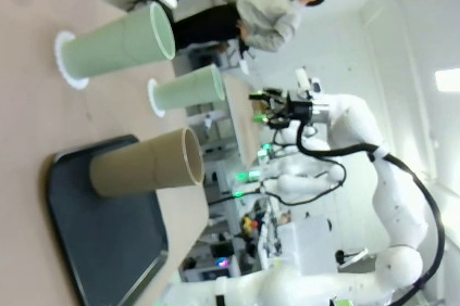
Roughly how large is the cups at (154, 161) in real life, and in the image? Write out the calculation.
True size ≈ 17.4 cm
Edges: (90, 171), (202, 155)
Size in the image = sqrt((202 - 90)^2 + (171 - 155)^2) = 113 px
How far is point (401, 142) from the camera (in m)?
4.391
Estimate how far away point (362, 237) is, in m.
4.564
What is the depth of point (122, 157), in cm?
57.4
